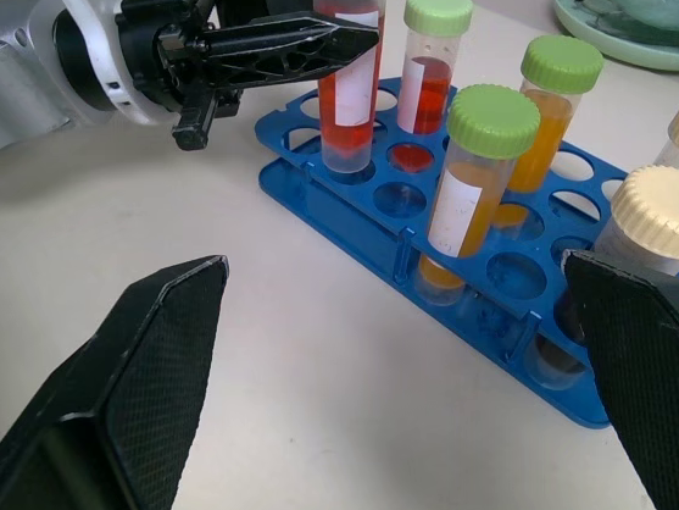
(1) Distance from camera: which is greater, the red tube at pixel (x=344, y=83) or the blue rack at pixel (x=335, y=209)?
Solution: blue rack
(2) Distance from camera: which is greater, the spot at pixel (x=245, y=1) or the spot at pixel (x=16, y=249)?
Solution: spot at pixel (x=16, y=249)
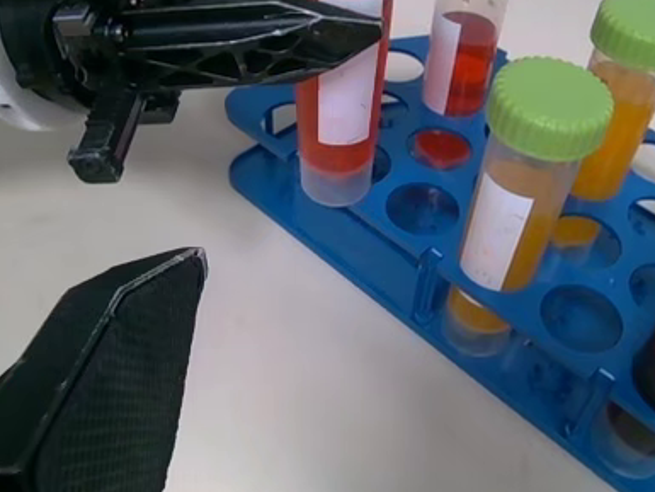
(3) Distance from camera: which is greater, the spot at pixel (x=453, y=326) or the spot at pixel (x=220, y=16)?
Solution: spot at pixel (x=453, y=326)
(4) Distance from camera: which is greater, the spot at pixel (x=210, y=232) or the red tube at pixel (x=334, y=74)?
Solution: spot at pixel (x=210, y=232)
